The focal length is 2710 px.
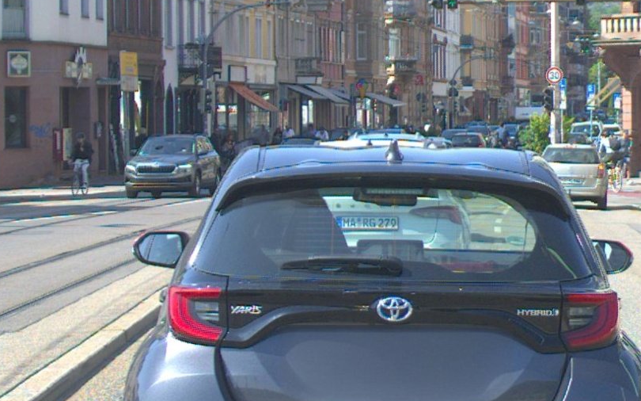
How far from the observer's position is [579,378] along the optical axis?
328 inches

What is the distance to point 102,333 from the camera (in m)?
19.5

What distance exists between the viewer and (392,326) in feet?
27.3

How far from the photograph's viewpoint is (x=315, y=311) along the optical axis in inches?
330

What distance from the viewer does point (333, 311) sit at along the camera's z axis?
8.40m

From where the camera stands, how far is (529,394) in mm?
8299

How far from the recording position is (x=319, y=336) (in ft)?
27.4

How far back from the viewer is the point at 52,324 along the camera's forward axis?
20487mm

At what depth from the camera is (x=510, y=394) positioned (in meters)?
8.31
